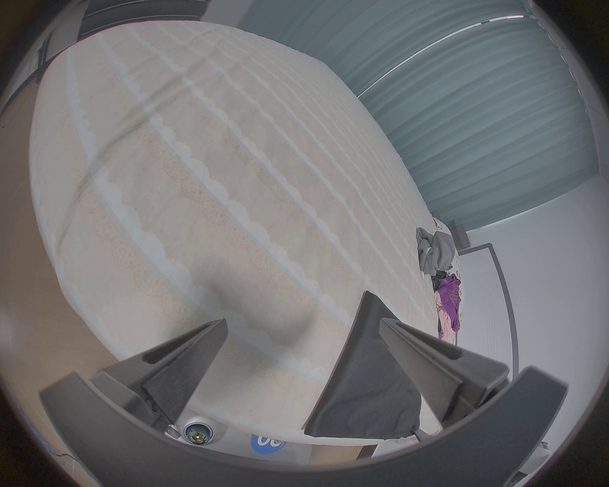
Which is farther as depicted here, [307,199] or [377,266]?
[377,266]

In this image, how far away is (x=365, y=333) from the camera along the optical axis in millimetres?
199

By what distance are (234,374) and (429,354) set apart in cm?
13.4

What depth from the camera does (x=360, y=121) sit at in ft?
1.88

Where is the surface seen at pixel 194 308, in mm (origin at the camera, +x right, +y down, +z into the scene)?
(-81, 48, 103)

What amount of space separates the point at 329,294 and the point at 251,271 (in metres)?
0.10

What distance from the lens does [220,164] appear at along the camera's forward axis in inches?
5.82

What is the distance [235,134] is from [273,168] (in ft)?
0.21

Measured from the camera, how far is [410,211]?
0.60 metres

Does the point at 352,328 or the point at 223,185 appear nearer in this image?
the point at 223,185

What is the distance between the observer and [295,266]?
0.569 feet

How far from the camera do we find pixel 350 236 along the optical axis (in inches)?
9.97

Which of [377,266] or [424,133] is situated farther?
[424,133]

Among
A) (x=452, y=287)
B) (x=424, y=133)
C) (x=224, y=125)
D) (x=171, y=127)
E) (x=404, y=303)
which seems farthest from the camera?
(x=424, y=133)

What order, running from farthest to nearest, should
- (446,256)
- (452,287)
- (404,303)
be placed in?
(452,287)
(446,256)
(404,303)

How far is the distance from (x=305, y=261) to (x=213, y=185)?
0.12 m

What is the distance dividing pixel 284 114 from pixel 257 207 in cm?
20.6

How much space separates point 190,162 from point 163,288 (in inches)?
4.50

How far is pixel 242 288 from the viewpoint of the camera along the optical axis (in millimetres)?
132

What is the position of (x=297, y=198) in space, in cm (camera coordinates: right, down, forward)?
(-0.8, -5.8, 20.4)

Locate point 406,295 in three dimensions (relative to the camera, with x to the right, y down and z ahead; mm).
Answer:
(244, 122, 345)

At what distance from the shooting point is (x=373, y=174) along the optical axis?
1.368ft

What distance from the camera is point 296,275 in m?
0.17
